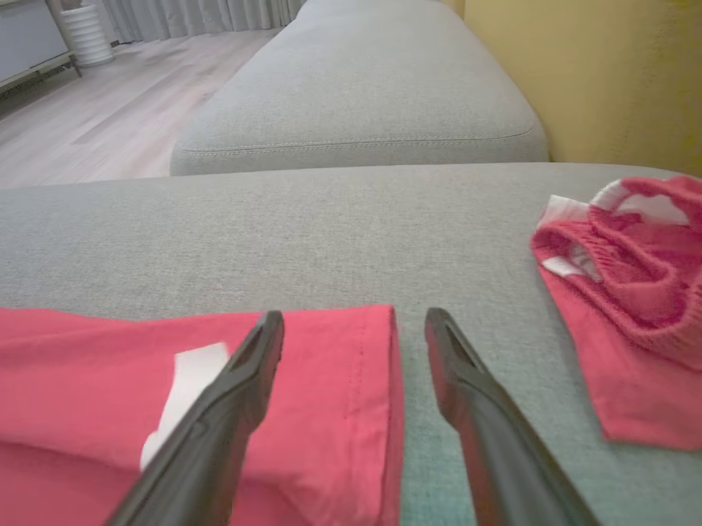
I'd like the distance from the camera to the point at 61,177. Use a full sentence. Relative to the camera, the point at 61,177 sits at a depth of 126.7 cm.
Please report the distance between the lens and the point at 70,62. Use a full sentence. The point at 70,62 is at a depth of 247.4 cm.
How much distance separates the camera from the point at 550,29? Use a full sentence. Seen from the camera, the point at 550,29 lies at a depth of 55.7 cm.
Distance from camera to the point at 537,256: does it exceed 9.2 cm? yes
